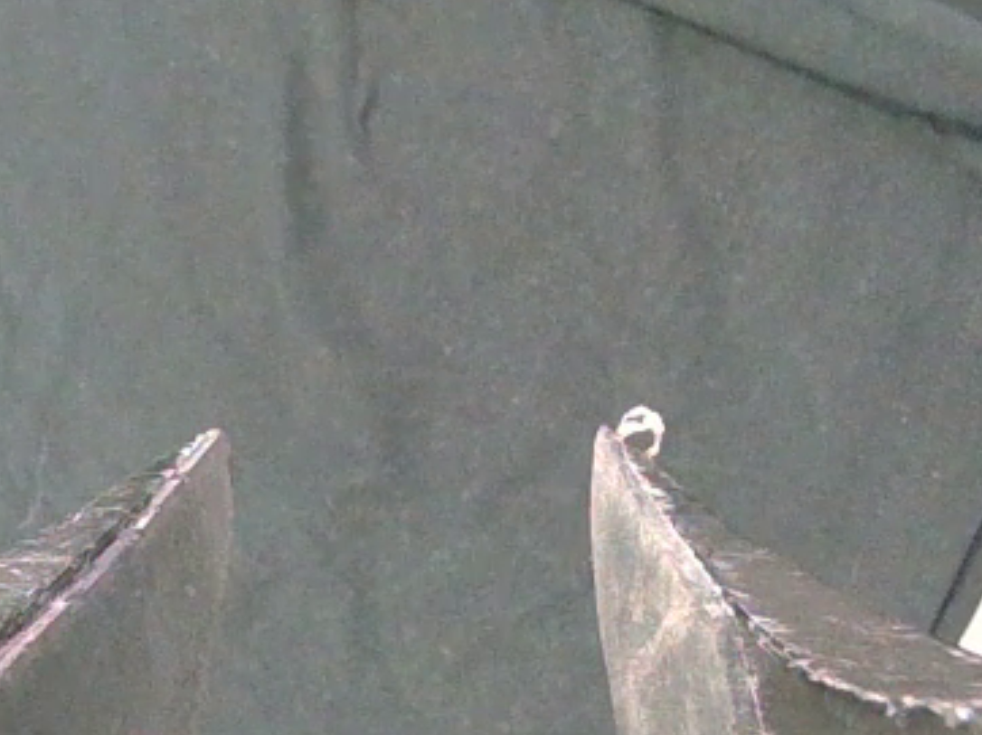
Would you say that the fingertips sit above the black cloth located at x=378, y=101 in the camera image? No.
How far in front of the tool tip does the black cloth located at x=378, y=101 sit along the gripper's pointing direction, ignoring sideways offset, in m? 0.187 meters.
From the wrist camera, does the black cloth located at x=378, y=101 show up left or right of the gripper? Left.
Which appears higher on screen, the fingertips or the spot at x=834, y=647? The fingertips.
